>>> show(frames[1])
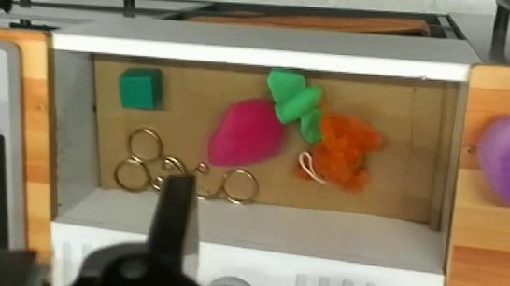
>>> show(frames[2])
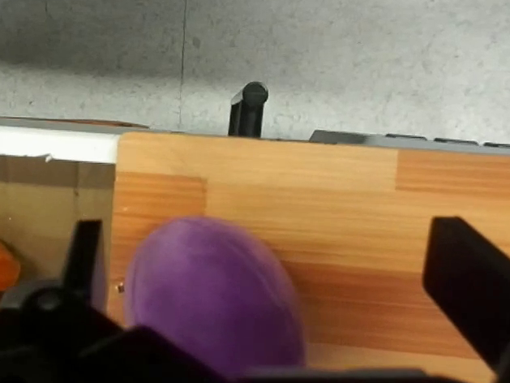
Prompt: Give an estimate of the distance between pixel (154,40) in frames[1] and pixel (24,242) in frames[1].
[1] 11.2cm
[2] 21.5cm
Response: [2]

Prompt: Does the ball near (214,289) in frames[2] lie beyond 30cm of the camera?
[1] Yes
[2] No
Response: [2]

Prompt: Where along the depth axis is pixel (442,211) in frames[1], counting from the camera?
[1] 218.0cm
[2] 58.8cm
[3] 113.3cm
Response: [2]

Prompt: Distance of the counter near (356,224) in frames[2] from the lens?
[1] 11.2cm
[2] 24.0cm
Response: [2]

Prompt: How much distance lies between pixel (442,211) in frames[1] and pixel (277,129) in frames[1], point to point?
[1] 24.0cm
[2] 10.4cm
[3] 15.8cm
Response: [3]

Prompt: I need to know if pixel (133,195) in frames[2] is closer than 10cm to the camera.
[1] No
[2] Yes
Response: [1]

